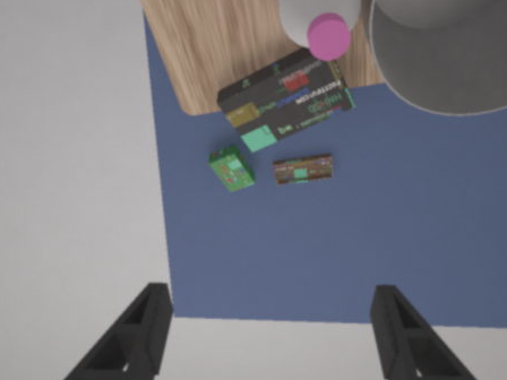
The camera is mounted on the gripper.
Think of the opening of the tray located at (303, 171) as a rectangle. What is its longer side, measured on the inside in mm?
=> roughly 84 mm
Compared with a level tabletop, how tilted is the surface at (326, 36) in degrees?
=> roughly 0 deg
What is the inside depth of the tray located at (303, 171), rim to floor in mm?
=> roughly 8 mm
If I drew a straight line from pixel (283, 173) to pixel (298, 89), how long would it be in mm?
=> roughly 168 mm
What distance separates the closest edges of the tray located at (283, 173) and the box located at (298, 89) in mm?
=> roughly 53 mm
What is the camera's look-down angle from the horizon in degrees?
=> roughly 45 deg
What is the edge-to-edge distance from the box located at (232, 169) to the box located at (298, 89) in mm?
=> roughly 27 mm
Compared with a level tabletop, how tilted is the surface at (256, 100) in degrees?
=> roughly 0 deg
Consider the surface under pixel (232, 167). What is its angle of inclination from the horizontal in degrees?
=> roughly 0 deg
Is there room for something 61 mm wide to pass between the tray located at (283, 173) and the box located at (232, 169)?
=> no
